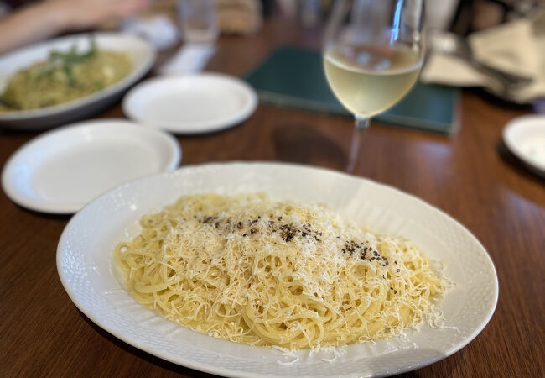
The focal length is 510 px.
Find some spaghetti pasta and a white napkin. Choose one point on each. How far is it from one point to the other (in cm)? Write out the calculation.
Spaghetti pasta: at (275, 272), depth ≈ 34.4 cm
White napkin: at (153, 30), depth ≈ 74.4 cm
Gap in the image plane ≈ 33.5 cm
Depth gap = 74.4 − 34.4 = 40.0 cm
Distance = √(gap in the image plane² + depth gap²) = √(33.5² + 40.0²) = 52.2 cm
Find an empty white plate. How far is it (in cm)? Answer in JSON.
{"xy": [190, 103], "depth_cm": 59.6}
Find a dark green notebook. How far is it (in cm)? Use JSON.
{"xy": [318, 96], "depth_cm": 60.9}
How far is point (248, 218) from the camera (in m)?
0.367
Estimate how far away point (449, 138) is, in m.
0.553
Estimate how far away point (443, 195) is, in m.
0.470
